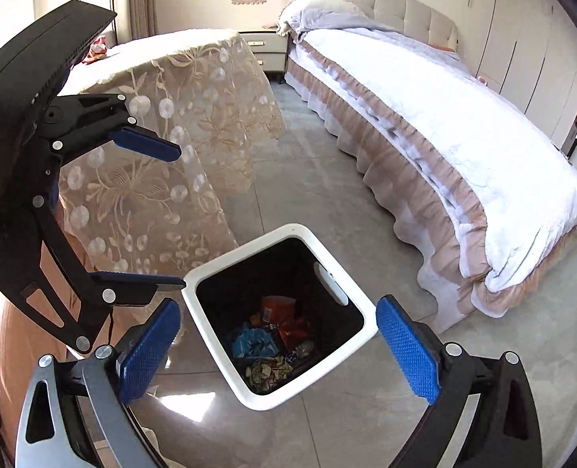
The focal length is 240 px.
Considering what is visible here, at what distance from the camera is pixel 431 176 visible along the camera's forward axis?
52.5 centimetres

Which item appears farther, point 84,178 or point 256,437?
point 256,437

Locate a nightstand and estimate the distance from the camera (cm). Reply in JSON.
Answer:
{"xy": [267, 50], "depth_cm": 132.7}

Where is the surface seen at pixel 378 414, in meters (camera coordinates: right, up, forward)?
(0.218, -0.426, 0.429)

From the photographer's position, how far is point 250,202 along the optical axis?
803 millimetres

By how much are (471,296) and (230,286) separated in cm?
48.2

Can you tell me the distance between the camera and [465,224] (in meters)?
0.409

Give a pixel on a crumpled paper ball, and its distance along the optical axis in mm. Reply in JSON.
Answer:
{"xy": [269, 371], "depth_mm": 425}

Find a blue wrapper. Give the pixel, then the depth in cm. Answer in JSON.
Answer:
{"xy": [253, 342], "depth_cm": 44.7}

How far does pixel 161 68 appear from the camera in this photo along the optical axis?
19.0 cm

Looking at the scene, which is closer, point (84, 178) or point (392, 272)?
point (84, 178)

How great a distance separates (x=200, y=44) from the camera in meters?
0.229

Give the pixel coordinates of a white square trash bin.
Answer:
(215,322)

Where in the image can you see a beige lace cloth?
[189,119]

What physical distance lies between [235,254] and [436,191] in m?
0.512

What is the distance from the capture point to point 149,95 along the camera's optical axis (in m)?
0.192

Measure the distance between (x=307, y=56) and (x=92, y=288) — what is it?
4.891 feet

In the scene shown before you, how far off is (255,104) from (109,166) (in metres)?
0.350

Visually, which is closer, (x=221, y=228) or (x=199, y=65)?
(x=199, y=65)

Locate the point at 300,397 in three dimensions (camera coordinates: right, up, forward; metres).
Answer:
(0.030, -0.364, 0.454)

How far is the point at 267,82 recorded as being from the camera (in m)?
0.462

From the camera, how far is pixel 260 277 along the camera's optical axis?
1.343ft
